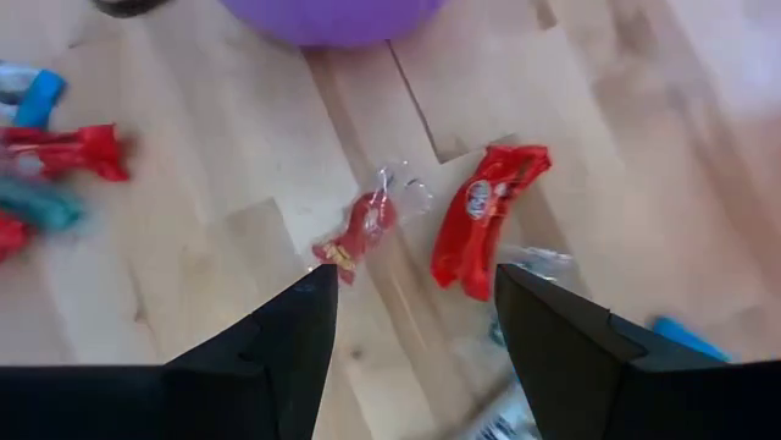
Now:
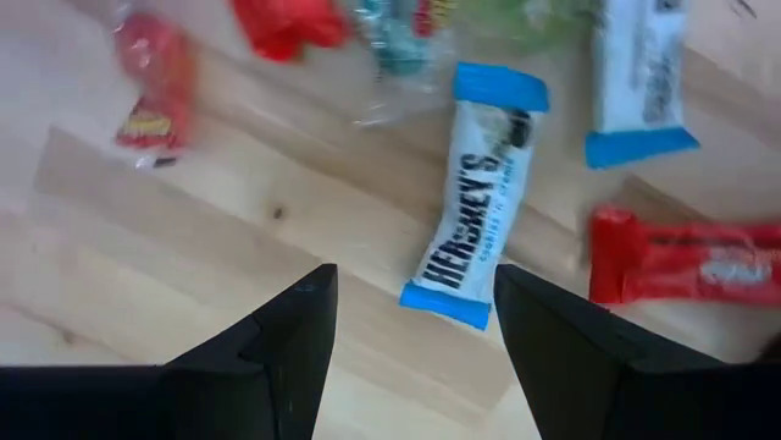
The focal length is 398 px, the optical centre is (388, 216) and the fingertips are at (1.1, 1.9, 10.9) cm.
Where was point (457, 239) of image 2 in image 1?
out of view
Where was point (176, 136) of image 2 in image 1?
[350, 275]
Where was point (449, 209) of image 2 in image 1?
out of view
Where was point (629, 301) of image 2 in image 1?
out of view
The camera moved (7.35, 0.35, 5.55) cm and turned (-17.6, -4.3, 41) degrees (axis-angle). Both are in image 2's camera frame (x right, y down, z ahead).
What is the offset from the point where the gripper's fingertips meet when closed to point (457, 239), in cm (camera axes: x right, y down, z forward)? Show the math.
Match in image 1: out of view, so can't triangulate
Depth by eye ≈ 14.4 cm
Right of the camera = (x - centre x) · depth / focal length = (457 - 388) · 14.4 / 398 = 2.5 cm
Down from the camera = (y - centre y) · depth / focal length = (239 - 216) · 14.4 / 398 = 0.8 cm
From the fingertips = (right, down, depth) - fingertips = (2.5, 0.8, 14.4) - (1.1, 1.9, 10.9) = (1.4, -1.1, 3.5) cm
Would closing now pinch that exact spot? no
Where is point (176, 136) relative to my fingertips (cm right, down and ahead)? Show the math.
Match in image 1: (350, 275)
Lens distortion: small
With the camera's turn undone = (350, 275) rotated by (17.6, 4.3, -41) degrees = (383, 162)
Parallax in x = 383 - 176 = 207 px
Pixels from centre = 383 - 388 = -5 px
Depth = (focal length · move right - pixels from centre · move ahead) / parallax = (398 · 7.35 - (-5) · 5.55) / 207 = (2925.3 - (-27.75)) / 207 = 2953.05 / 207 = 14.3 cm
Right of the camera = (x - centre x) · depth / focal length = (176 - 388) · 14.3 / 398 = -7.6 cm
Down from the camera = (y - centre y) · depth / focal length = (136 - 216) · 14.3 / 398 = -2.9 cm
From the fingertips = (right, down, depth) - fingertips = (-7.6, -2.9, 14.3) - (1.1, 1.9, 10.9) = (-8.7, -4.8, 3.4) cm
Would closing now pinch that exact spot? no
